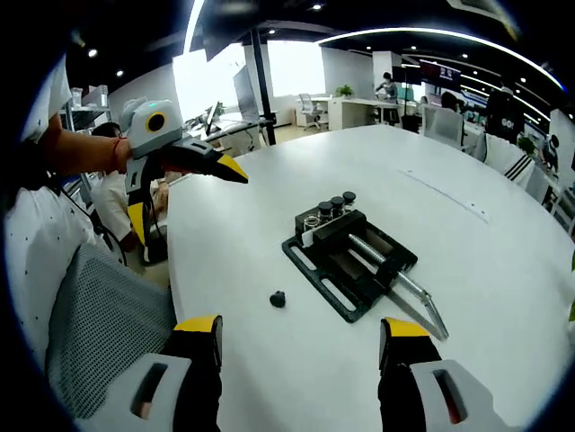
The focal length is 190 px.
Let me know the depth of the spot at pixel (x=232, y=107). Roughly is fine. Don't use digits.
three hundred fifty-three centimetres
Work out how far the spot at pixel (x=296, y=110) is from the camera's viewpoint. Roughly is fine. Don't use digits.
four hundred twenty-seven centimetres
I need to know if the spot at pixel (x=238, y=351) is closer than 7 centimetres to the camera. Write 1 for yes and 0 for no.
0
